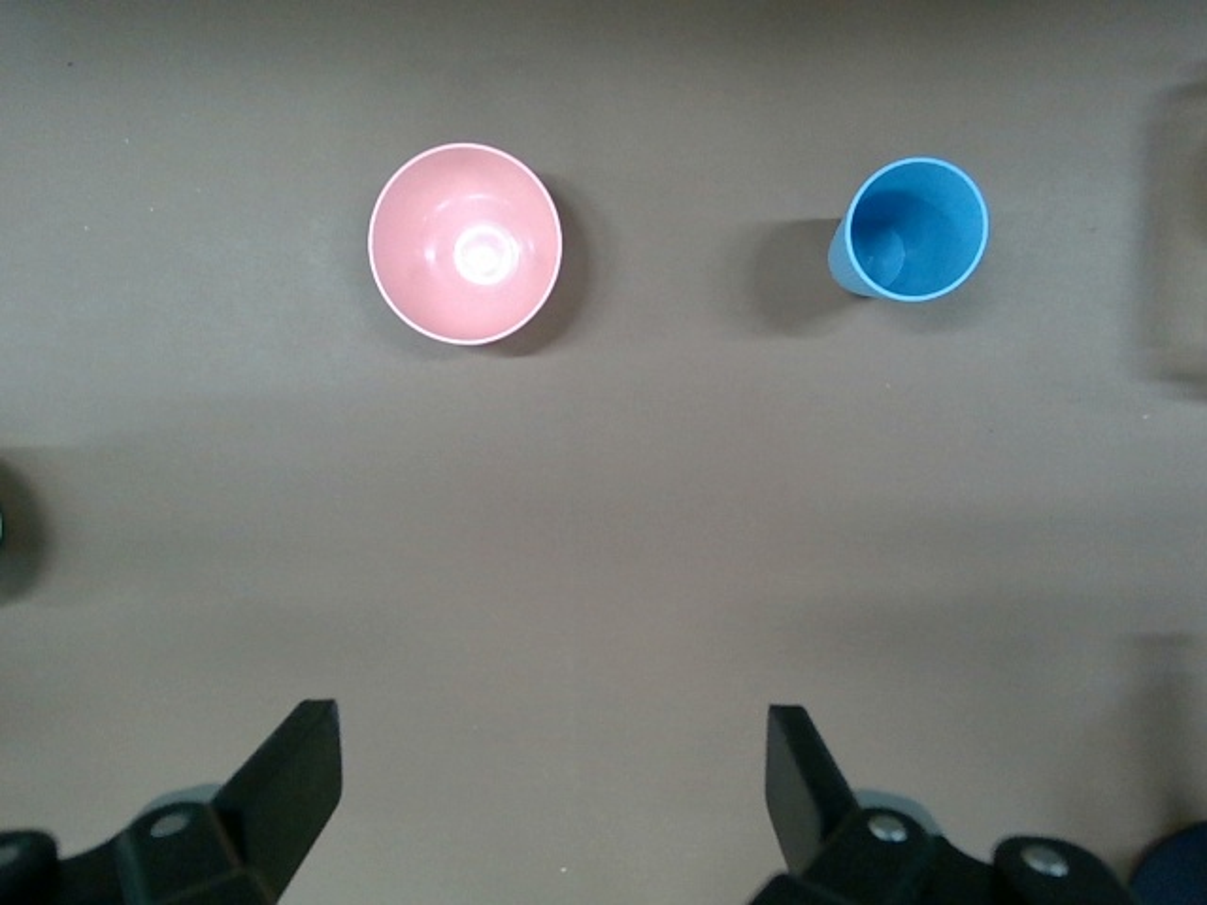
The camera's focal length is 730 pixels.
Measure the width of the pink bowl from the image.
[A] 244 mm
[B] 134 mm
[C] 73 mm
B
